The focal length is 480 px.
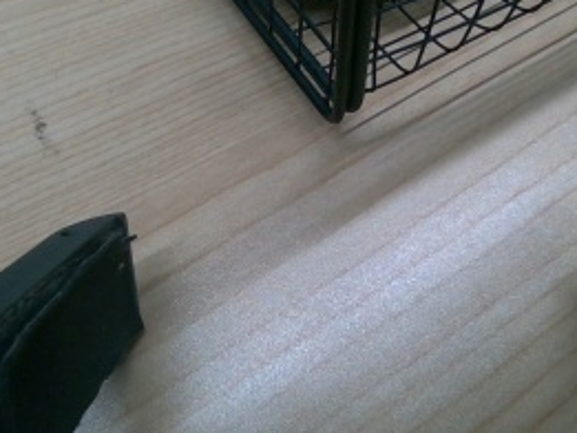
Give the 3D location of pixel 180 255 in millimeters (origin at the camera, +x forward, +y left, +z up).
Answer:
(106, 23, -8)

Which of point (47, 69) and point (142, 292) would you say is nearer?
point (142, 292)

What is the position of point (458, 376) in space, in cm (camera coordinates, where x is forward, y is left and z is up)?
(9.1, -3.3, -3.1)

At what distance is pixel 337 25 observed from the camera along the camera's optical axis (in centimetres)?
8.6

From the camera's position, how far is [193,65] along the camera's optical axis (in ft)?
0.42

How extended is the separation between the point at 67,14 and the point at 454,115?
112mm

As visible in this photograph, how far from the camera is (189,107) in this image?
0.12m

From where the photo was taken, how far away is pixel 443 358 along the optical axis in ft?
0.30

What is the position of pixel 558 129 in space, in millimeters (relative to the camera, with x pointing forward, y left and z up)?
(113, -66, 21)

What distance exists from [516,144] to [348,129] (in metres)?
0.04

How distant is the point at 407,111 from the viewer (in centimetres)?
11.8

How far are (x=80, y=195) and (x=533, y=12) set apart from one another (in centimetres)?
13.0

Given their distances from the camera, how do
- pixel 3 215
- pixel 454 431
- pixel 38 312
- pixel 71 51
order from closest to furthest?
pixel 38 312 → pixel 454 431 → pixel 3 215 → pixel 71 51

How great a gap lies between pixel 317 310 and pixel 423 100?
60 millimetres

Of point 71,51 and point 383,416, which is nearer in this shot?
point 383,416

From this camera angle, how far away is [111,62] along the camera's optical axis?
0.13 m

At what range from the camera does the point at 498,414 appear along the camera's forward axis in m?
0.09

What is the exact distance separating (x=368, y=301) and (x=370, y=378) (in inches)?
0.60

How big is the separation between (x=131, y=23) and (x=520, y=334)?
5.01 inches

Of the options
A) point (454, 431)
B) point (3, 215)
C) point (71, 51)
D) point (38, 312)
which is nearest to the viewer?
point (38, 312)

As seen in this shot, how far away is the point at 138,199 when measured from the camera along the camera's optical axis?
112 millimetres

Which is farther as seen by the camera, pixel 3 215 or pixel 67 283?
pixel 3 215

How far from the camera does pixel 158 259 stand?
0.11 meters
